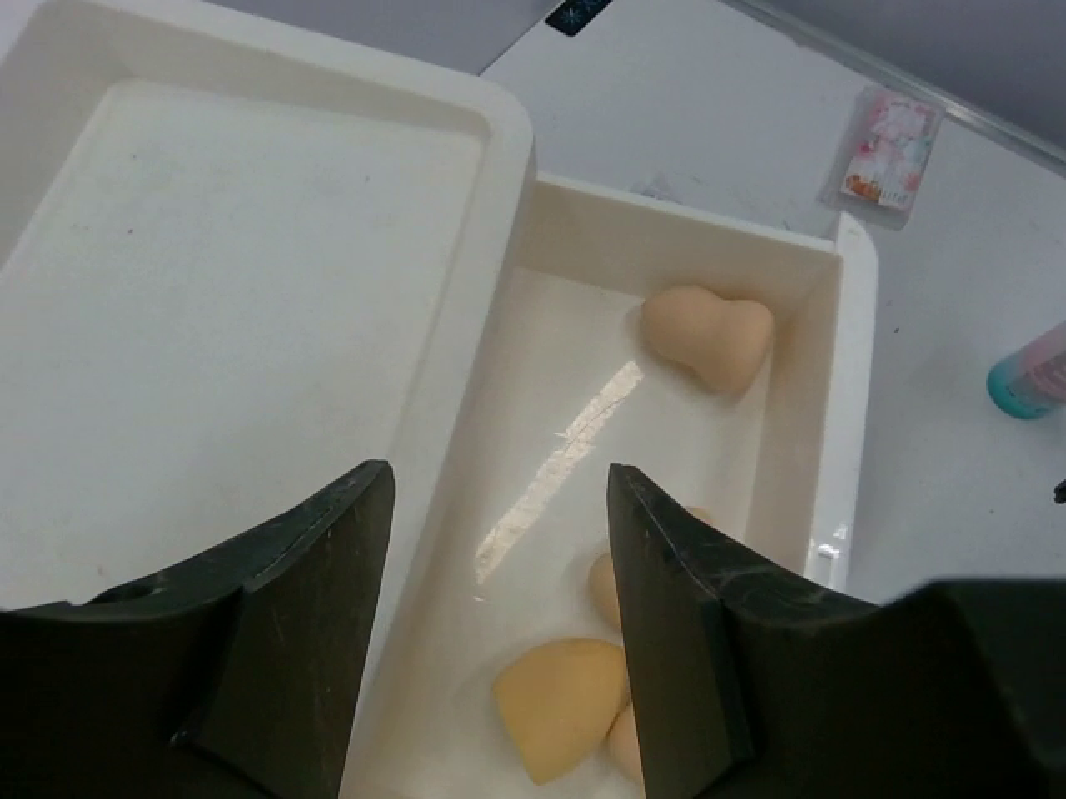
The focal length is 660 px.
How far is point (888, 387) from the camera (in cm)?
45.0
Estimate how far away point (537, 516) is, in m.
0.274
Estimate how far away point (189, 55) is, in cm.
23.0
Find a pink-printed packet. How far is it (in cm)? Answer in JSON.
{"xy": [878, 170], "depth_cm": 49.3}
